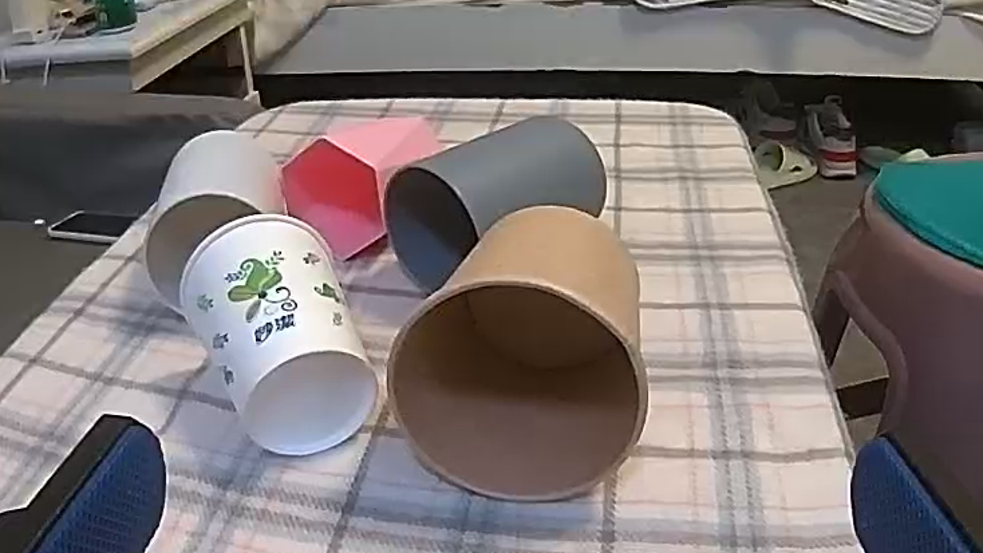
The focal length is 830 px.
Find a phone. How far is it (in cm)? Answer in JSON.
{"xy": [85, 226], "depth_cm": 91.2}
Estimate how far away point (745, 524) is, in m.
0.26
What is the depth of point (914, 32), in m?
1.45
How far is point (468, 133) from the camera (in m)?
0.61
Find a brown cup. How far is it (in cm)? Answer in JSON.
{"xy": [516, 378], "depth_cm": 33.2}
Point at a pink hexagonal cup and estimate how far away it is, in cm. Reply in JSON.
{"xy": [338, 178], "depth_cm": 43.1}
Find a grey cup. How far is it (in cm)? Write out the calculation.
Pixel: (553, 154)
Endpoints: (390, 241), (594, 149)
Size in the image = √((594 − 390)² + (241 − 149)²) = 224 px
Actual size ≈ 11.6 cm
Depth = focal length × actual size ÷ size in the image = 830 × 11.6 ÷ 224 = 43.0 cm
